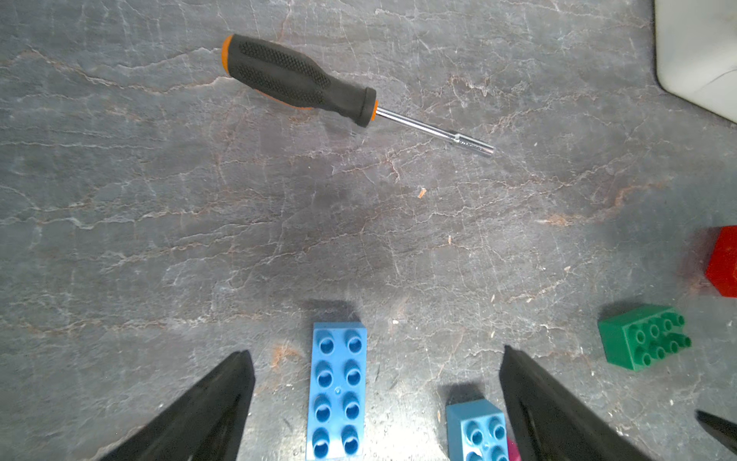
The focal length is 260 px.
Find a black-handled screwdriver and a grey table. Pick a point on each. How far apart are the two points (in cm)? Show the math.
Black-handled screwdriver: at (298, 75), depth ≈ 15.4 cm
Grey table: at (160, 200), depth ≈ 15.5 cm
Gap across the image ≈ 10.9 cm
Depth gap = 15.5 - 15.4 = 0.1 cm
Total distance = √(gap across the image² + depth gap²) = √(10.9² + 0.1²) = 10.9 cm
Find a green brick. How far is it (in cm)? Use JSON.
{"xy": [645, 337], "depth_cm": 19.9}
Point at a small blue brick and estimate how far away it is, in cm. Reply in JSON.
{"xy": [476, 431], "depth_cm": 15.6}
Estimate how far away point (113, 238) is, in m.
0.146
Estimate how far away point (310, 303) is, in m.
0.166
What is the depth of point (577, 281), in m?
0.217
